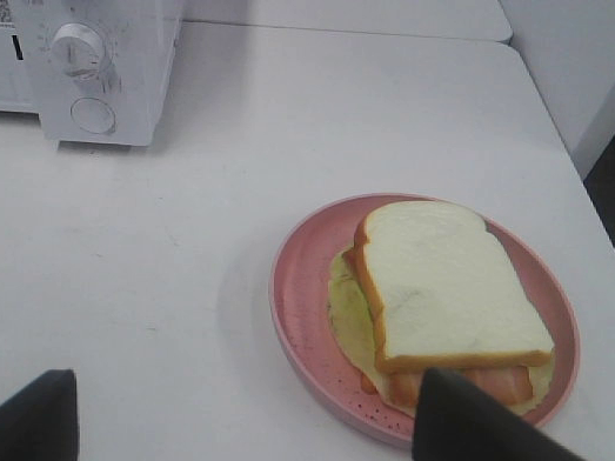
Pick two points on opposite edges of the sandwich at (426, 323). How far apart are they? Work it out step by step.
True size: about 12.7 cm
Opposite edges: (353, 363), (517, 275)
Size in the image = sqrt((517 - 353)^2 + (363 - 275)^2) = 186 px
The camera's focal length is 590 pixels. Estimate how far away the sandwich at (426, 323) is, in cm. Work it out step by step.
Distance = focal length * true size / size in the image = 590 * 12.7 / 186 = 40.3 cm
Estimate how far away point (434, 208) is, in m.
0.437
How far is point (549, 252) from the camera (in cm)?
48.2
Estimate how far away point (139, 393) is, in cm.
38.5
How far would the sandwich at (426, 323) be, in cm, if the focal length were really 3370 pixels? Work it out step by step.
Distance = focal length * true size / size in the image = 3370 * 12.7 / 186 = 230.1 cm
